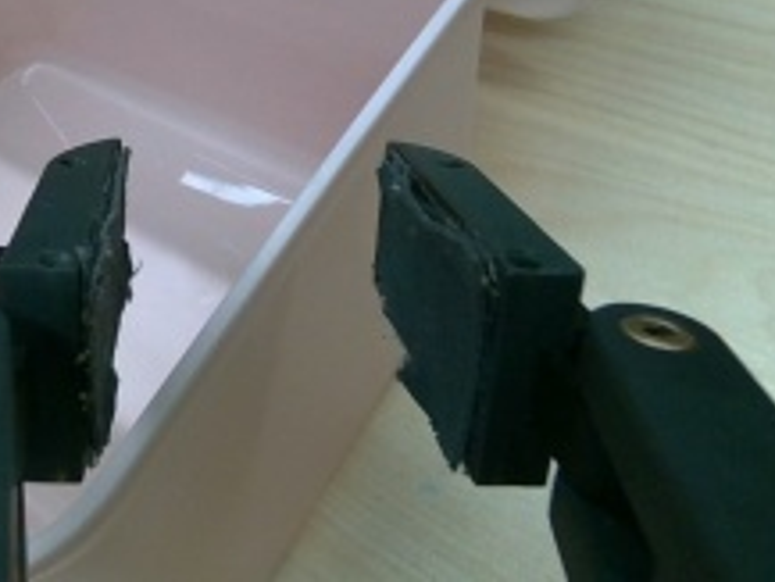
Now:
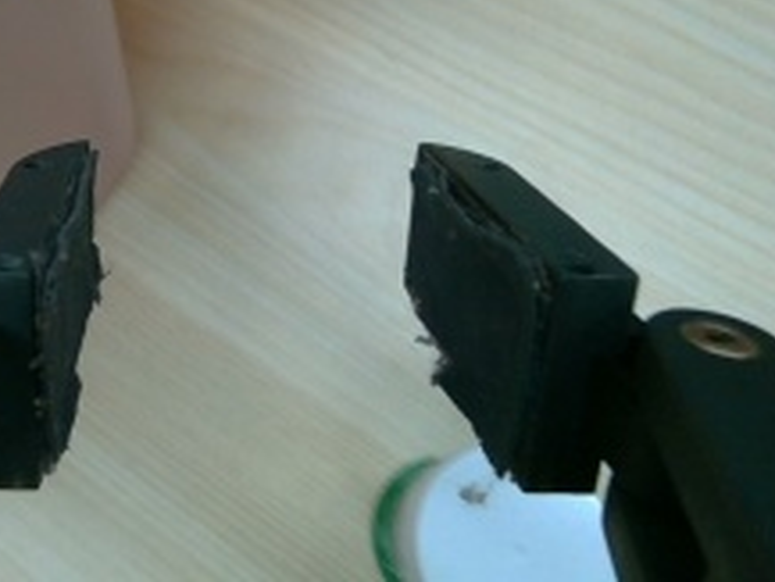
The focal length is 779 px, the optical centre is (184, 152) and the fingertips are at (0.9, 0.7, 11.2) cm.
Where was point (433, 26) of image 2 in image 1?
[748, 110]
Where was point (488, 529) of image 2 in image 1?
out of view
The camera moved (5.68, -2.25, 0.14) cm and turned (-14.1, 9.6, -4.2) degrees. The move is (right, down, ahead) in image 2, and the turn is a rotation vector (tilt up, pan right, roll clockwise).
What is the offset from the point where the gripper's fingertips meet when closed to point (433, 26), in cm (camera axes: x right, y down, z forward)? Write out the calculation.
Match in image 1: (748, 110)
Lens distortion: small
Corrected for the turn = (748, 110) rotated by (14.1, -9.6, 4.2) degrees = (593, -40)
Parallax in x = 593 - 433 = 160 px
Pixels from centre = 593 - 184 = 409 px
Depth = (focal length * move right - pixels from centre * move ahead) / parallax = (779 * 5.68 - 409 * 0.14) / 160 = (4424.72 - 57.26) / 160 = 4367.46 / 160 = 27.3 cm
Right of the camera = (x - centre x) * depth / focal length = (433 - 184) * 27.3 / 779 = 8.7 cm
Down from the camera = (y - centre y) * depth / focal length = (26 - 152) * 27.3 / 779 = -4.4 cm
Offset = (right, down, depth) - fingertips = (8.7, -4.4, 27.3) - (0.9, 0.7, 11.2) = (7.8, -5.1, 16.1) cm
Between the fingers? no
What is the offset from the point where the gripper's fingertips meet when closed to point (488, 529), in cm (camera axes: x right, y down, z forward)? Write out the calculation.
Match in image 1: out of view, so can't triangulate
Depth by eye ~ 15.1 cm
Right of the camera = (x - centre x) * depth / focal length = (488 - 184) * 15.1 / 779 = 5.9 cm
Down from the camera = (y - centre y) * depth / focal length = (529 - 152) * 15.1 / 779 = 7.3 cm
Offset = (right, down, depth) - fingertips = (5.9, 7.3, 15.1) - (0.9, 0.7, 11.2) = (5.0, 6.6, 3.9) cm
Between the fingers? no
